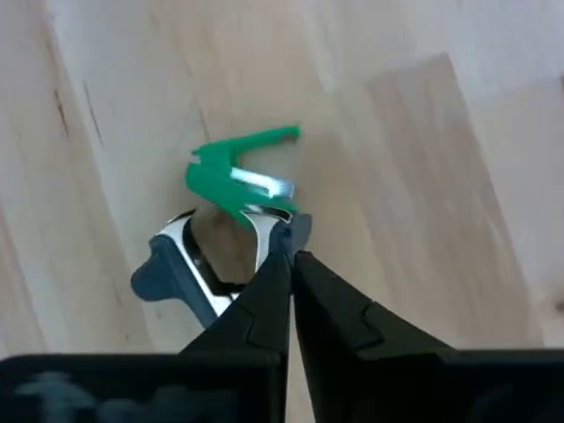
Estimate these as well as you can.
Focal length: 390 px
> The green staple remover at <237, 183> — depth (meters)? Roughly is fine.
~0.13 m
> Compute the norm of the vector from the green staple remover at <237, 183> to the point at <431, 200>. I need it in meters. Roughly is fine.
~0.06 m
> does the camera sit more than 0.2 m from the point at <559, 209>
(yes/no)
No
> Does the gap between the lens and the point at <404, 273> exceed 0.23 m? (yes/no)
No
